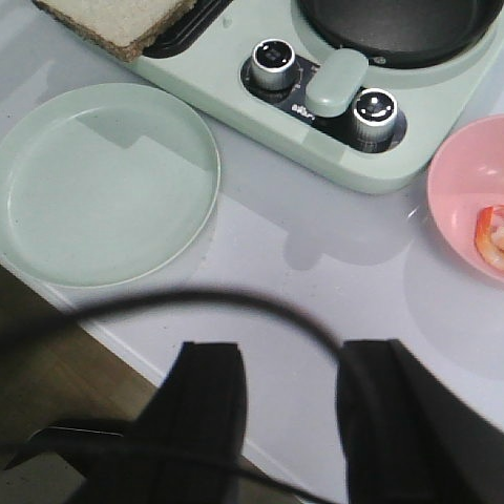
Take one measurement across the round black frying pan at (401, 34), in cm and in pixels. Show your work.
Real size ≈ 12.2 cm
Opposite edges: (319, 34), (483, 34)
Size in pixels = 483 − 319 = 164 px
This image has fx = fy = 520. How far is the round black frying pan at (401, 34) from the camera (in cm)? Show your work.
Distance from the camera = focal length × real size ÷ size in pixels = 520 × 12.2 ÷ 164 = 38.7 cm
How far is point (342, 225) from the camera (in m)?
0.411
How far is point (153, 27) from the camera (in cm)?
40.0
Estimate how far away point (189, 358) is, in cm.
10.5
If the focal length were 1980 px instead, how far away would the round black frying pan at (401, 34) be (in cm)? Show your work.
Distance from the camera = focal length × real size ÷ size in pixels = 1980 × 12.2 ÷ 164 = 147.3 cm
